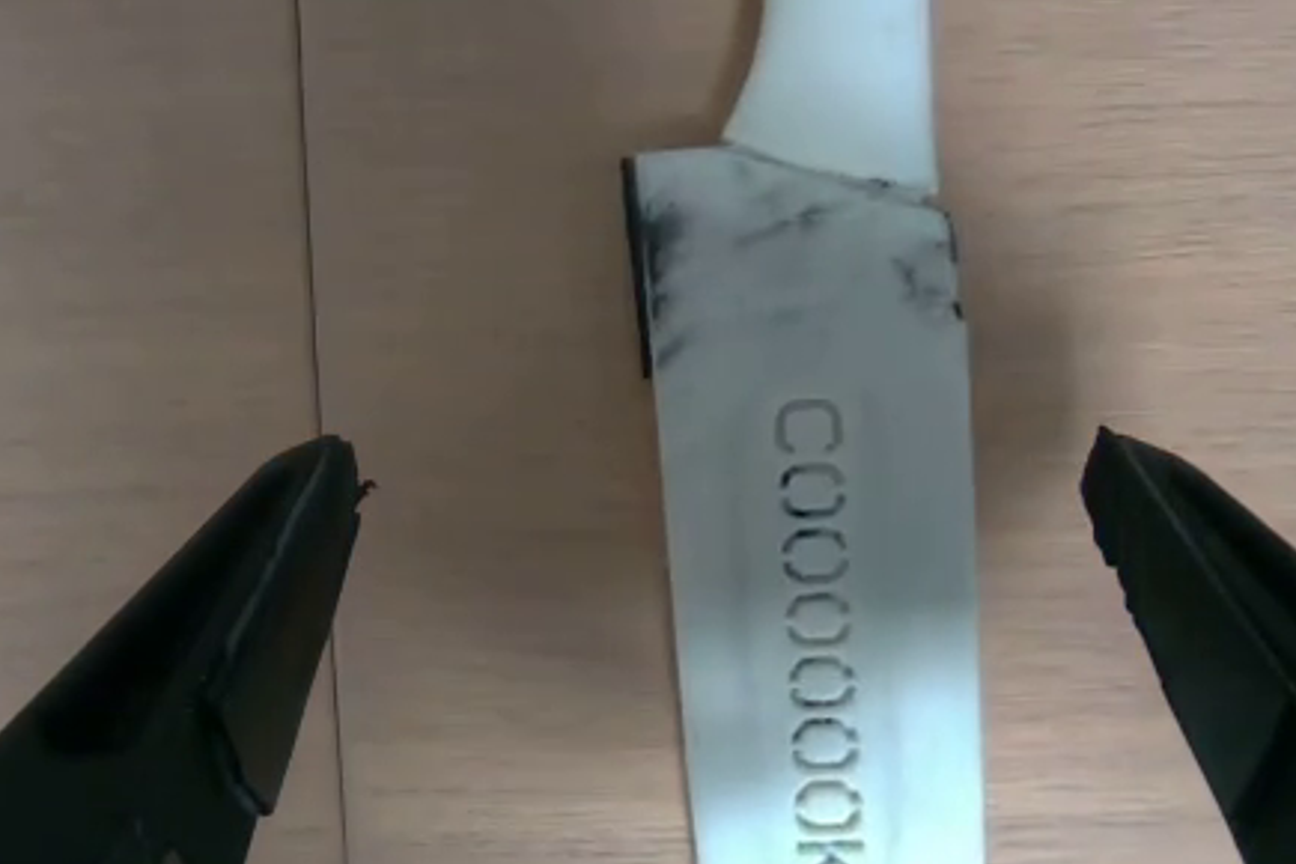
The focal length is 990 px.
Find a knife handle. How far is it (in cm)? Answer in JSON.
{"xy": [832, 99], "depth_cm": 14.4}
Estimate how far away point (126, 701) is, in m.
0.079
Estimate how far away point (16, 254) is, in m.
0.151
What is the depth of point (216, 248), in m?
0.153
